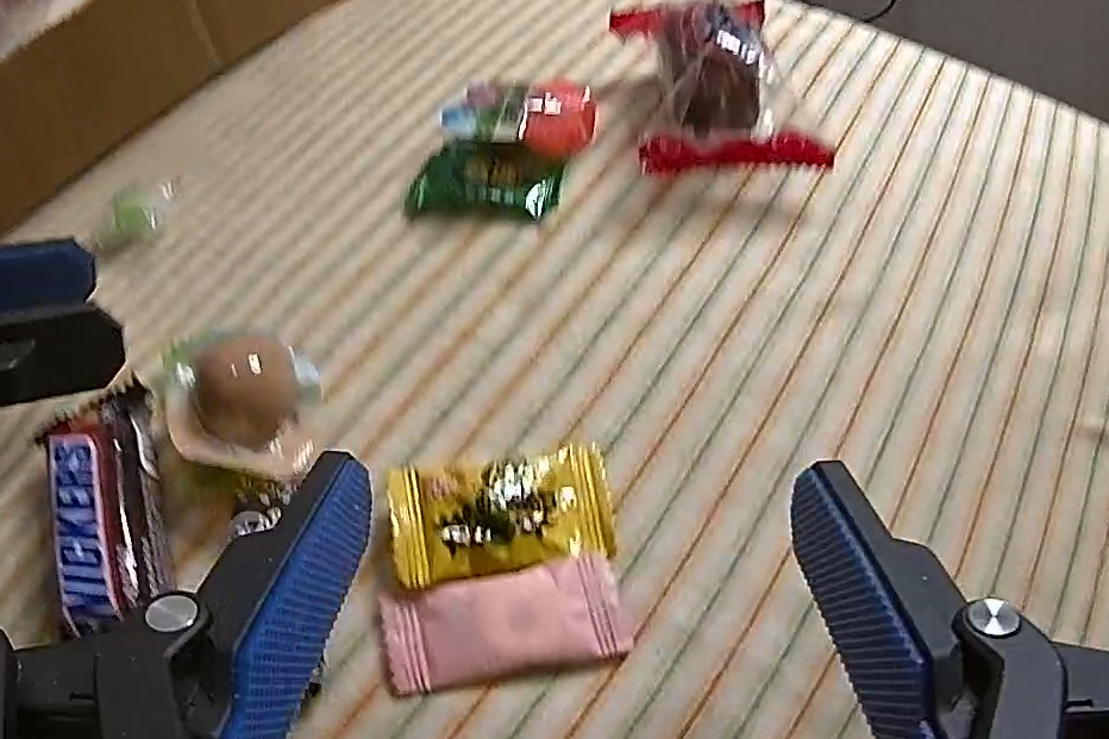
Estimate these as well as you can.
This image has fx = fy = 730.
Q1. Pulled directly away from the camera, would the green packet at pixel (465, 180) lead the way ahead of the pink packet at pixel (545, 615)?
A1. Yes

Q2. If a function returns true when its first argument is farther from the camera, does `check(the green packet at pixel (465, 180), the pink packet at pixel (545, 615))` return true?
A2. Yes

